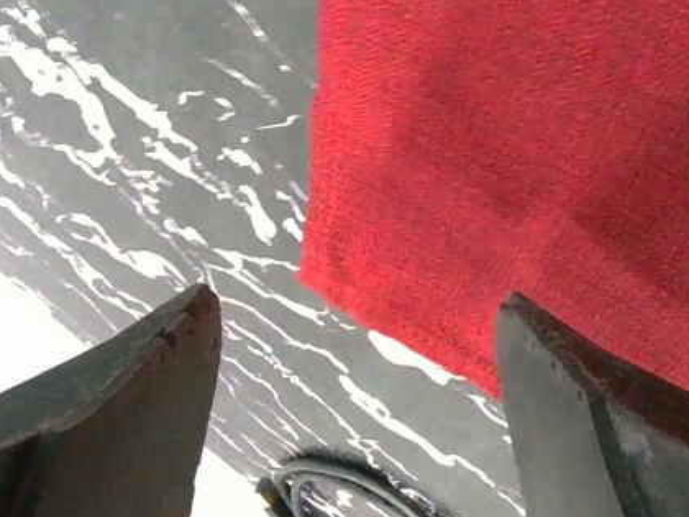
- From where this photo was taken, how far away is the surface at (261, 480)?
a) 27.7cm
b) 41.3cm
c) 91.5cm
d) 61.4cm
- b)
- What's the distance between the surface at (261, 480) and the surface at (358, 462)?
a) 6.7cm
b) 11.5cm
- b)
- How distant is the surface at (533, 179) from the surface at (602, 227)?
- 1.7cm
